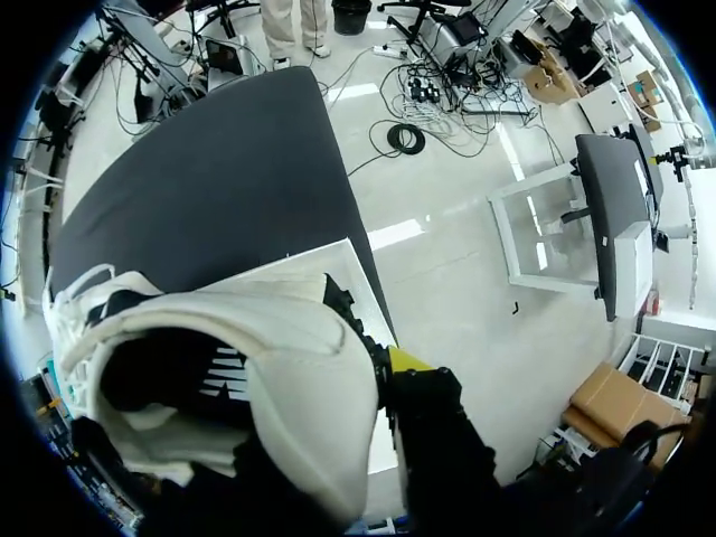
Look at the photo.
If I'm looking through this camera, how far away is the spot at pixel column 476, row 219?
120.2 cm

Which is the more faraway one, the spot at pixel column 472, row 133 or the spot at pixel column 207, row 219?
the spot at pixel column 472, row 133

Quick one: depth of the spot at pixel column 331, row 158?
34.8 cm

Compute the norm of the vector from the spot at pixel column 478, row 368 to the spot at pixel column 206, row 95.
169.9 cm

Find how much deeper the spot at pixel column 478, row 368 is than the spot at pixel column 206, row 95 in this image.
91.3 cm

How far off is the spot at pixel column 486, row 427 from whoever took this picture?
125.5 cm

